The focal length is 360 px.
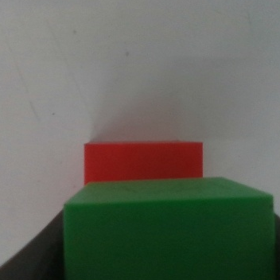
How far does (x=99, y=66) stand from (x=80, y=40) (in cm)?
1.6

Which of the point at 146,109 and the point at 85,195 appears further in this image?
the point at 146,109

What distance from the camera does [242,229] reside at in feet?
0.335

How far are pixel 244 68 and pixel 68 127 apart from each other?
102 millimetres

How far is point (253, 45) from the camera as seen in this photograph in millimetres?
200

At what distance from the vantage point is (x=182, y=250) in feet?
0.331

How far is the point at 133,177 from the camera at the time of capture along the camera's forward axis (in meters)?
0.172

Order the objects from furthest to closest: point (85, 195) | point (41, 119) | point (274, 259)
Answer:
point (41, 119) → point (85, 195) → point (274, 259)

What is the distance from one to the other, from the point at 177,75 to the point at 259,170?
0.233ft

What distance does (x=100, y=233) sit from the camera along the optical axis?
0.100 m

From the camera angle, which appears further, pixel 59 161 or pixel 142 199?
pixel 59 161

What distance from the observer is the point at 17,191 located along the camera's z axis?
0.638 feet

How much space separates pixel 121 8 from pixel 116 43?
0.064 ft

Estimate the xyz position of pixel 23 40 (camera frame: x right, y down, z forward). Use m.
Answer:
(-0.061, -0.053, 0.193)

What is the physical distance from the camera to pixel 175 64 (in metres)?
0.198

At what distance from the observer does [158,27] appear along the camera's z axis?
0.197m

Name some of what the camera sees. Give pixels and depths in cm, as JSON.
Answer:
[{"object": "green cube", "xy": [167, 229], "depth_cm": 10.1}]

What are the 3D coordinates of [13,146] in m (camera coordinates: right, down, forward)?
(-0.066, 0.004, 0.194)
